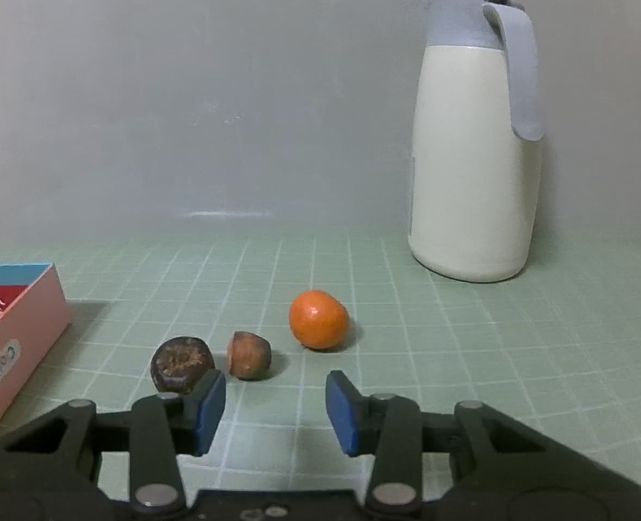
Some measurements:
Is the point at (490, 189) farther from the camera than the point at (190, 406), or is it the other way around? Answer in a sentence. The farther one is the point at (490, 189).
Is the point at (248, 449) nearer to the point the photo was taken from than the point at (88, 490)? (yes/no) No.
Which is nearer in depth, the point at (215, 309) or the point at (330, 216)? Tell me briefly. Closer: the point at (215, 309)
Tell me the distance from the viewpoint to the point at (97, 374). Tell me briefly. 246 millimetres, roughly.
